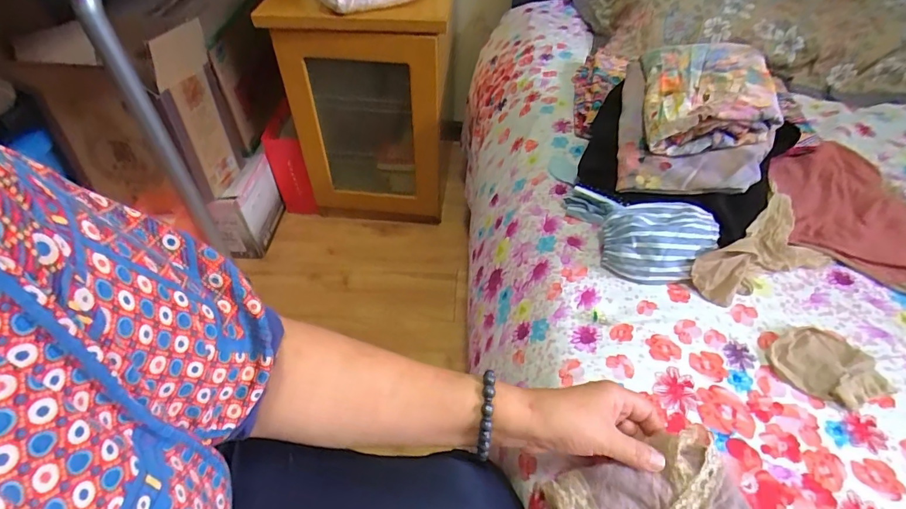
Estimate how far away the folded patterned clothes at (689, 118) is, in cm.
58.3
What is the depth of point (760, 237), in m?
0.505
